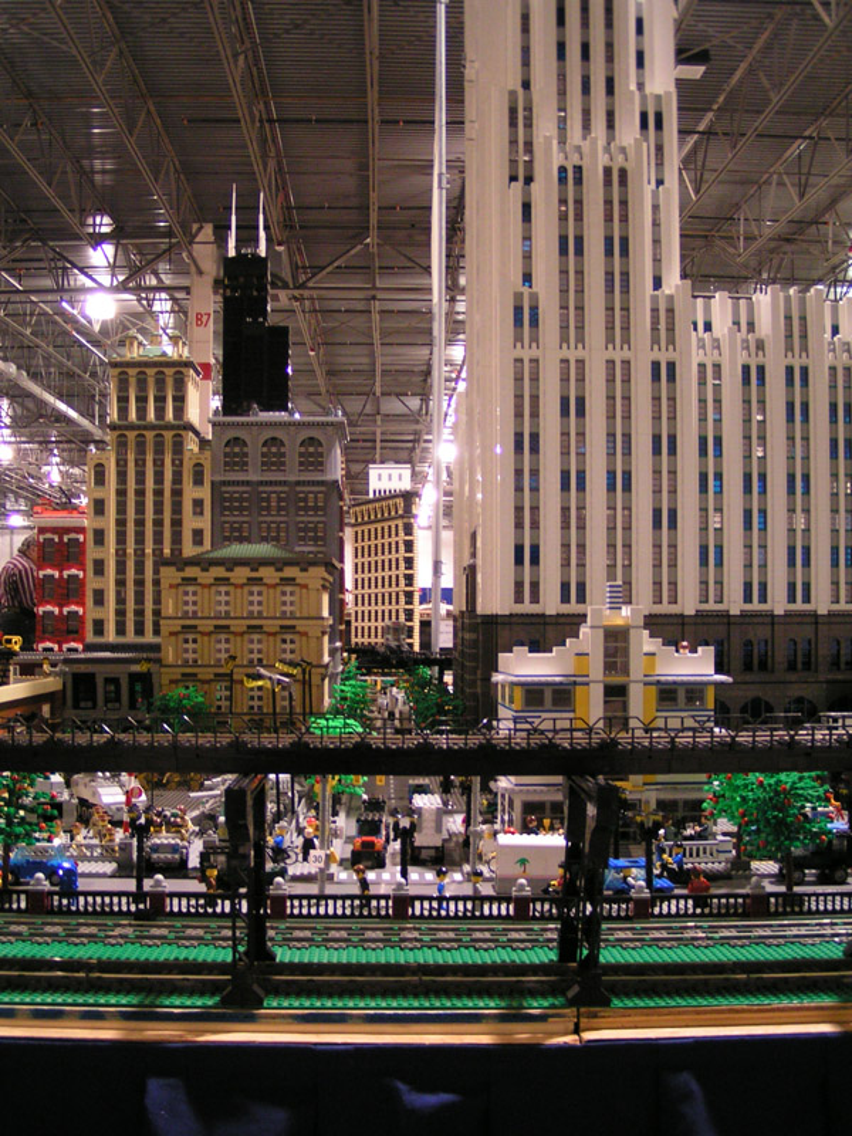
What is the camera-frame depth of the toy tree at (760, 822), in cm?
125.8
